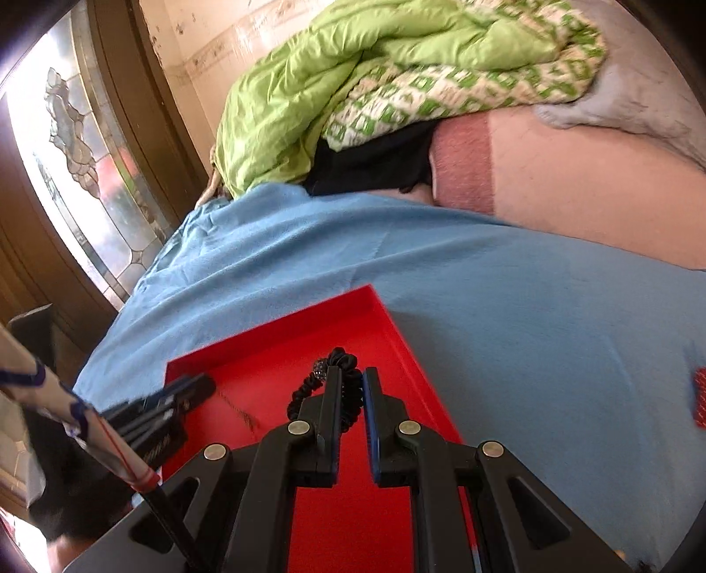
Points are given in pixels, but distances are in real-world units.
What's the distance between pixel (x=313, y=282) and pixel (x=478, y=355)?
7.9 in.
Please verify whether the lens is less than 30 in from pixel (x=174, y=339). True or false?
True.
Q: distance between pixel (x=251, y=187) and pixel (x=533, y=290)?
20.0 in.
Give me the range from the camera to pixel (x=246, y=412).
8.8 in.
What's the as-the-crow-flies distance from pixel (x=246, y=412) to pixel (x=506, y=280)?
11.9 in.
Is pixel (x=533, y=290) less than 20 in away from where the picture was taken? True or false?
True.
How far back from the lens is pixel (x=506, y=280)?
10.5 in.
